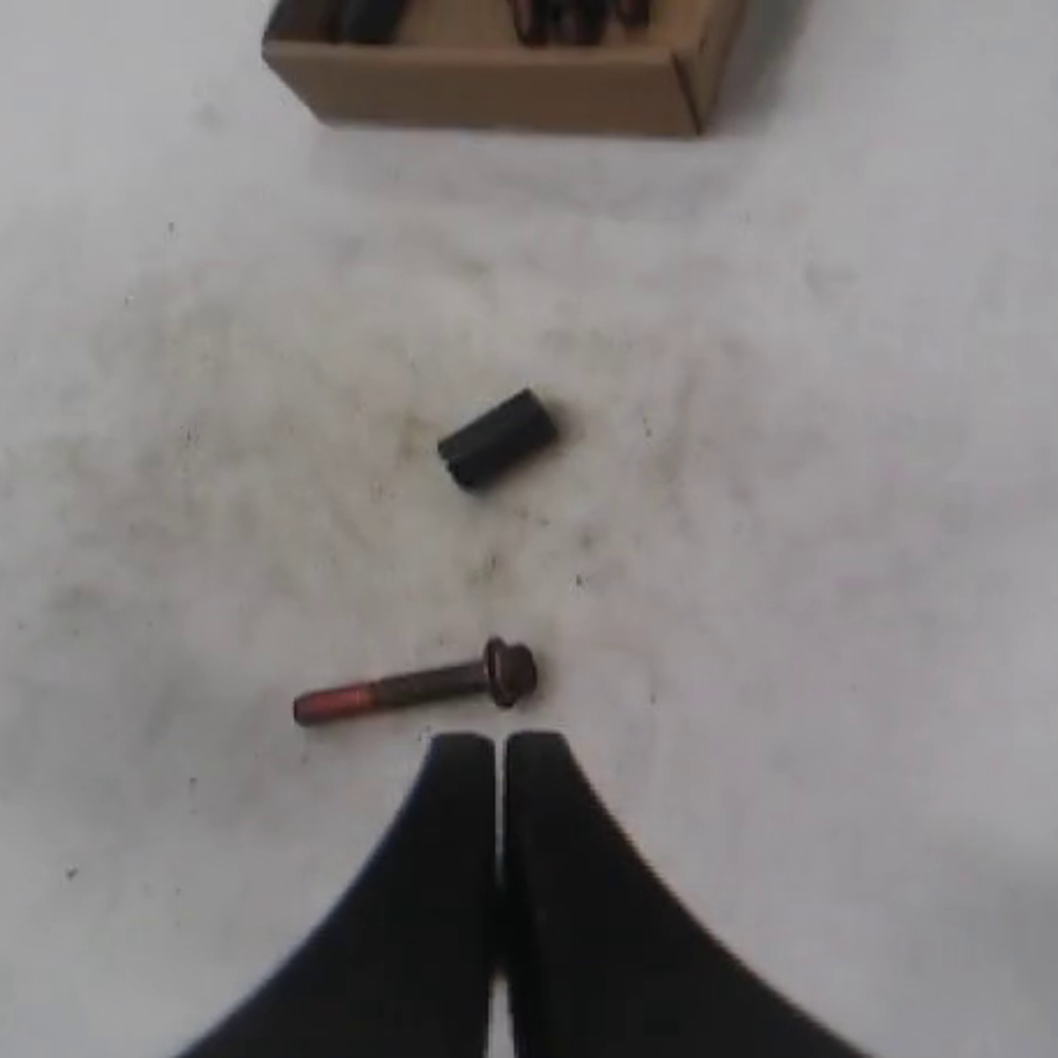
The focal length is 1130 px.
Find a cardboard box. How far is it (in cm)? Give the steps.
Location: (496, 82)
Edges: (272, 68), (721, 68)
Apparent size = 721 - 272 = 449 px
Real size ≈ 15.5 cm
Distance from the camera = focal length * real size / apparent size = 1130 * 15.5 / 449 = 39.0 cm
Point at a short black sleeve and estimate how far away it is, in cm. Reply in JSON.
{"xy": [496, 436], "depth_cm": 33.4}
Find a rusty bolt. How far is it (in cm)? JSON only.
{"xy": [415, 688], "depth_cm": 32.0}
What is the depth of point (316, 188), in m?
0.413
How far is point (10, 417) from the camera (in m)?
0.422
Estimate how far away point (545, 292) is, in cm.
36.4
